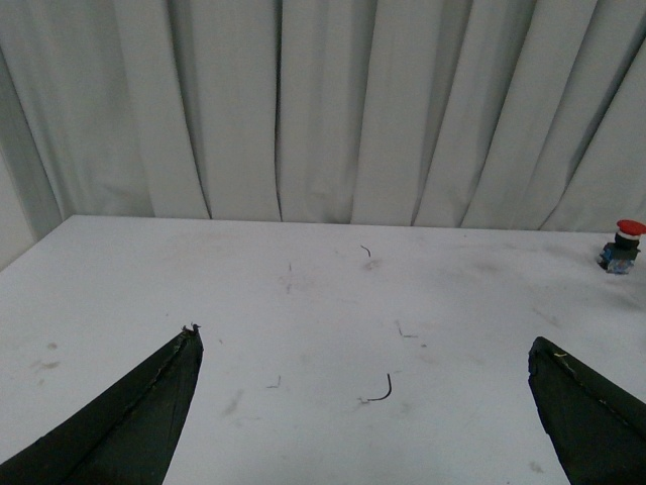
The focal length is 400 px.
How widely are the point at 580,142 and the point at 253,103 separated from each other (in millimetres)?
496

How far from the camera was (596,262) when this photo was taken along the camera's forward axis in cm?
63.3

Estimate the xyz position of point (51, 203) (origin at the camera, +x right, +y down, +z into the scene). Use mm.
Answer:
(-450, -74, 661)

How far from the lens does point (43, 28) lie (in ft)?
1.722

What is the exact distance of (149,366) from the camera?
3.24 inches

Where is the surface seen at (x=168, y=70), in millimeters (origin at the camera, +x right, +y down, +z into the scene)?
(-212, -242, 544)

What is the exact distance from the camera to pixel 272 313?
50.5 cm

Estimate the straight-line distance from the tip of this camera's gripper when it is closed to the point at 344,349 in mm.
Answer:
367

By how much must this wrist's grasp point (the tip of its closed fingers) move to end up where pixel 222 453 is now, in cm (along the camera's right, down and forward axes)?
(-9.6, 15.4, 24.1)

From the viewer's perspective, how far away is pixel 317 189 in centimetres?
66.5

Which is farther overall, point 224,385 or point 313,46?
point 313,46

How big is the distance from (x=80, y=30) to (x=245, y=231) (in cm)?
35.6

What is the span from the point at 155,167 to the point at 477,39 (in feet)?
1.637

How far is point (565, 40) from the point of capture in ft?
1.672

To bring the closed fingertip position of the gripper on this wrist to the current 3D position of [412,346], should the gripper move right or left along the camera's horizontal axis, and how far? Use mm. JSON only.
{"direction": "right", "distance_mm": 93}

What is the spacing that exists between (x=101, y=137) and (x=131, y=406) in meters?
0.663

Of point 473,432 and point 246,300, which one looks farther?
point 246,300

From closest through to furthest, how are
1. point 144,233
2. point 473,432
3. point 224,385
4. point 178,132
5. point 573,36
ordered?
point 473,432 → point 224,385 → point 573,36 → point 178,132 → point 144,233

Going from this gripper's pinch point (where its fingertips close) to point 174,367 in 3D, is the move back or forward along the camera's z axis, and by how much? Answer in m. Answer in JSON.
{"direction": "back", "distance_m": 0.018}

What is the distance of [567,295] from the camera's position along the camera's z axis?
0.560m

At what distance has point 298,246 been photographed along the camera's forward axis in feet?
2.109

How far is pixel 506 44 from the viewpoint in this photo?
53.5 cm

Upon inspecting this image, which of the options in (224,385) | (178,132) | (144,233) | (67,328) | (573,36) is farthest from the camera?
(144,233)

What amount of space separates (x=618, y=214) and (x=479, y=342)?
1.379 ft

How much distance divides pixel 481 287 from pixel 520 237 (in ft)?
0.607

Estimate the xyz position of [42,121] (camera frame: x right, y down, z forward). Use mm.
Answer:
(-421, -190, 598)

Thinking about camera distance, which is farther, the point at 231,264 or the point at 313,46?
the point at 231,264
